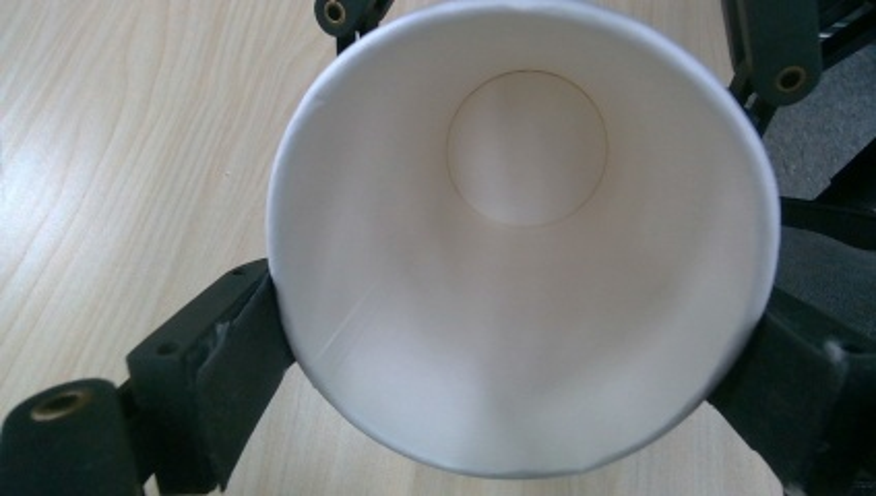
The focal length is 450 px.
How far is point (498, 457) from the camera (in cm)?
8.5
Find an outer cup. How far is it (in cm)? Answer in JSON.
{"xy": [523, 205], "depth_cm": 11.9}
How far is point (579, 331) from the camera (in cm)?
9.4
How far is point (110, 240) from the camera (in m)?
0.232
